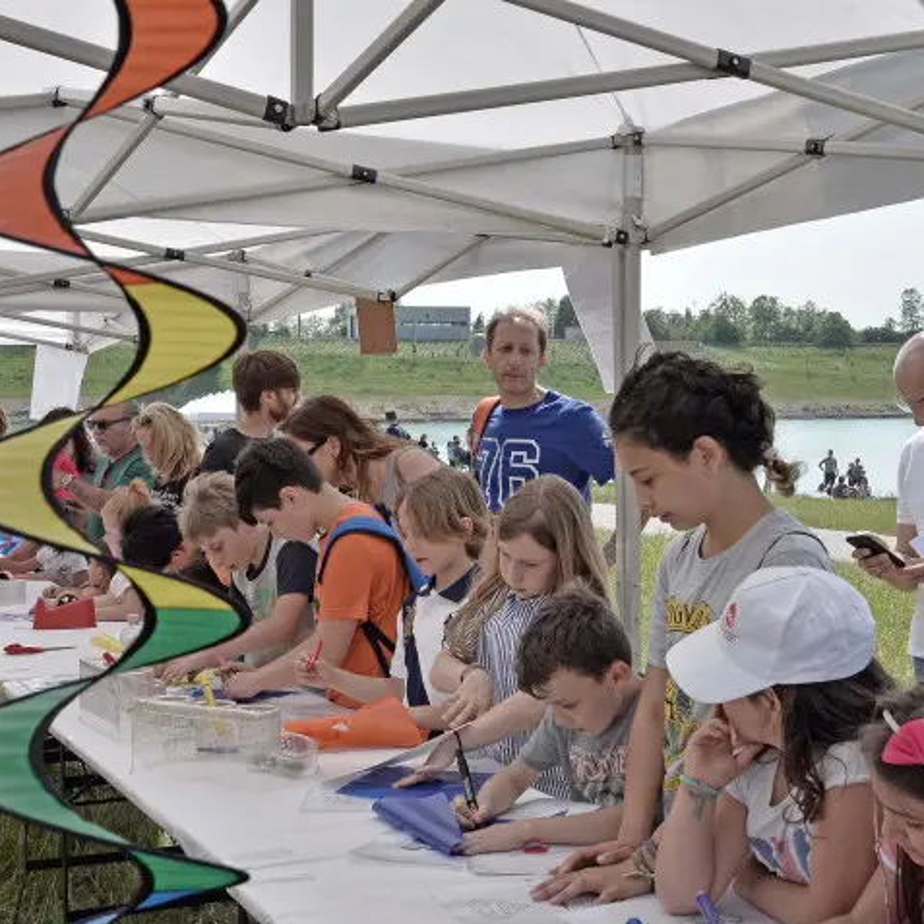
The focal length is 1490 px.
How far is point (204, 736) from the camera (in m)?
2.791
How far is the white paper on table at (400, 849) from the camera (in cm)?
215.0
